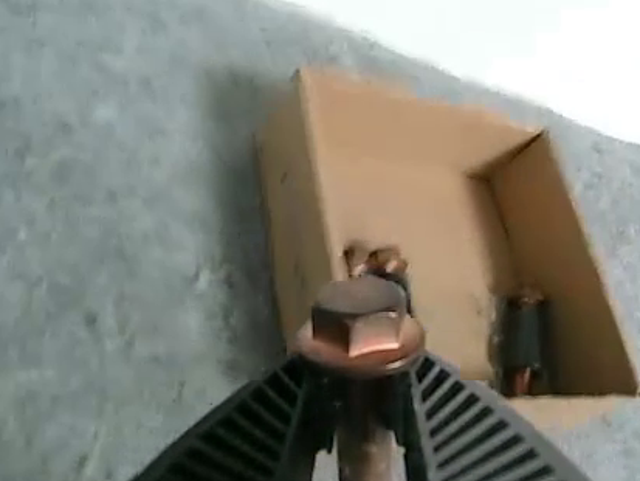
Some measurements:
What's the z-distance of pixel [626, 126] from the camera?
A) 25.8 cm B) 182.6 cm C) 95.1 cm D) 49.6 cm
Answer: D
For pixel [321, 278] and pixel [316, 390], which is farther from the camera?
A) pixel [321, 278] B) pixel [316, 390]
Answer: A
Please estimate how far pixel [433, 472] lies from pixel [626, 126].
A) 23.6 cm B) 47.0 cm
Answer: B
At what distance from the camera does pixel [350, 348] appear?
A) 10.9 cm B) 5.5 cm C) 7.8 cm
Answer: A
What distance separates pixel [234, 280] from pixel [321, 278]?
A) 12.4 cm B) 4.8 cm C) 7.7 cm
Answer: B
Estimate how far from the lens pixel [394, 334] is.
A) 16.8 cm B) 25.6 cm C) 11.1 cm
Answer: C
